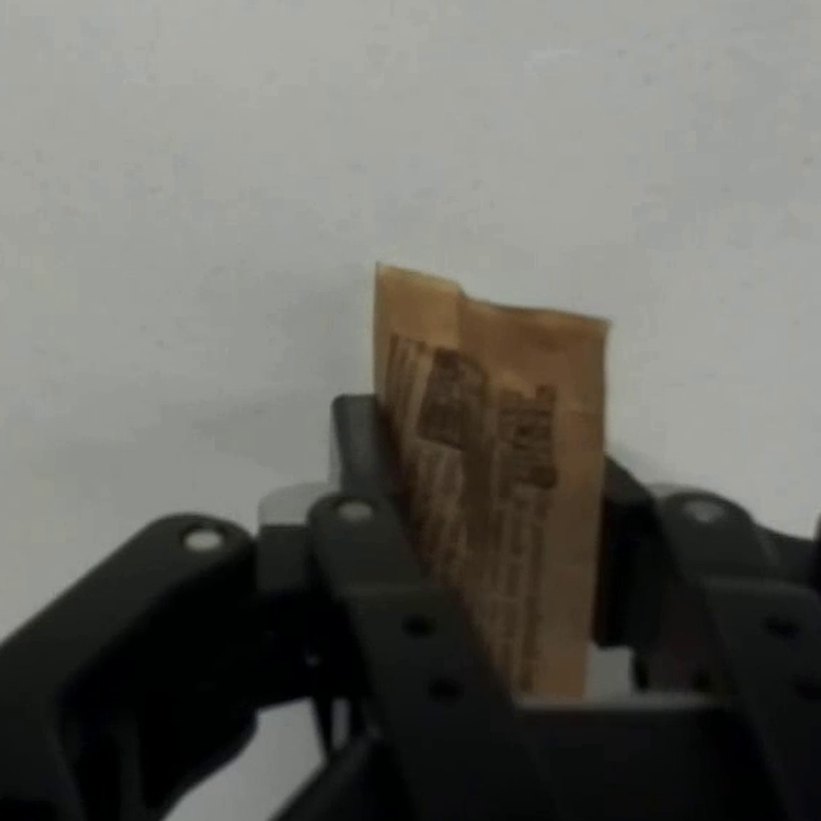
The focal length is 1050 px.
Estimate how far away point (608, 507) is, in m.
0.132
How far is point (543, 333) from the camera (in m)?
0.135
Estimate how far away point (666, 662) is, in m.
0.106
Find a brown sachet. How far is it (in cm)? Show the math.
Pixel: (506, 469)
Endpoints: (402, 483), (603, 485)
Span in pixels = √((603 - 402)² + (485 - 483)²) = 201 px
Real span ≈ 2.6 cm
Distance = focal length · real span / span in pixels = 1050 · 2.6 / 201 = 13.6 cm
